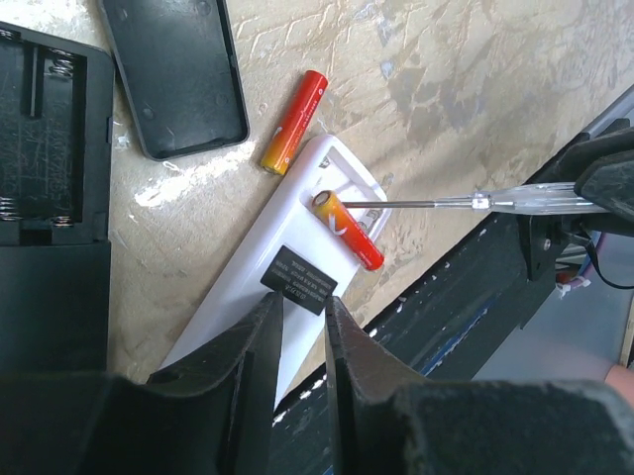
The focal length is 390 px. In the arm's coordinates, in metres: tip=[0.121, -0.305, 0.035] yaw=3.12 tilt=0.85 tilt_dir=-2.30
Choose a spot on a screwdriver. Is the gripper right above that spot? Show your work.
Screwdriver: pixel (542, 198)
Spot straight below the gripper: (287, 296)
Error right in the image ≈ 0.085 m
Error up in the image ≈ 0.039 m
Image right, in the arm's axes = (cos(yaw), sin(yaw)) = (cos(3.12), sin(3.12)) = (-1.000, 0.022)
Image up, in the arm's axes = (-sin(yaw), cos(yaw)) = (-0.022, -1.000)
Move = error right × image right + error up × image up = 0.085 × (-1.000, 0.022) + 0.039 × (-0.022, -1.000) = (-0.086, -0.037) m
Goal = tip + move = (0.121, -0.305) + (-0.086, -0.037) = (0.035, -0.342) m
Length of the move = √((-0.086)² + (-0.037)²) = 0.094 m
Lined up (within 0.02 m)? 0.094 ≥ 0.02, so no
